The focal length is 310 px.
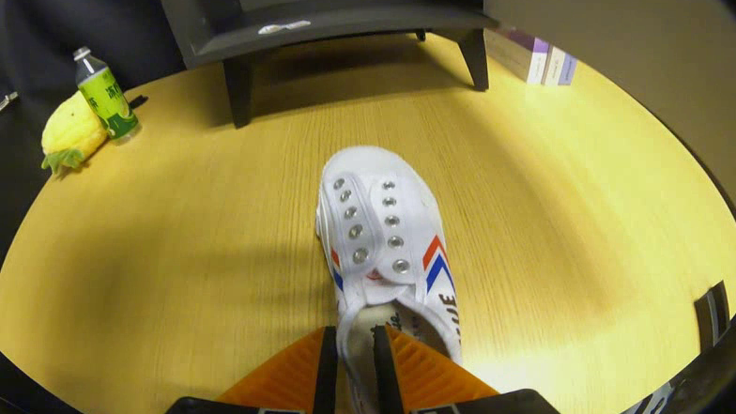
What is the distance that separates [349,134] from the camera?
1.004 feet

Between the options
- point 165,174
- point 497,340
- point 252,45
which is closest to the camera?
point 497,340

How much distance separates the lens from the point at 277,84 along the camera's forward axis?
1.285 ft

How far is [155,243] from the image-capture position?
0.234 metres

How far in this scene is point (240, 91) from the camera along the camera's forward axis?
29.8 centimetres

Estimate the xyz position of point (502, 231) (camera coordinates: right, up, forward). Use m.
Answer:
(0.105, -0.022, 0.223)

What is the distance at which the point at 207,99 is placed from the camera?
0.392 m

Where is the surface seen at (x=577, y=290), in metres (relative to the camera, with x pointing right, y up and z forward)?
(0.161, -0.073, 0.187)

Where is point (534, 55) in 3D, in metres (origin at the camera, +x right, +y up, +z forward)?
(0.225, 0.228, 0.319)

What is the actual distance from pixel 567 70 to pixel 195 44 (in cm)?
47.6

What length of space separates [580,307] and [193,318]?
0.291 m

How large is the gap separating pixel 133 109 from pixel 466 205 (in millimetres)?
582

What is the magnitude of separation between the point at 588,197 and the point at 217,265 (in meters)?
0.333

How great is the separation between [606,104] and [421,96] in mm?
301

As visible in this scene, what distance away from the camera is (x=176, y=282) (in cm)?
21.0

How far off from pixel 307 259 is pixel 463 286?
11.4cm

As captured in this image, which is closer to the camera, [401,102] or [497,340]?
[497,340]

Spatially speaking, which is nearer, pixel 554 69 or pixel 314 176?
pixel 314 176

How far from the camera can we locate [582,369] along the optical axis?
148 mm

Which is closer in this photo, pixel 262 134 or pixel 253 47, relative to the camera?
pixel 253 47

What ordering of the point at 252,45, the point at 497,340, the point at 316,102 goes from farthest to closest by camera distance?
the point at 316,102
the point at 252,45
the point at 497,340

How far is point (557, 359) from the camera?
0.158 meters

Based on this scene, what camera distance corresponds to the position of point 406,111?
32.6 centimetres
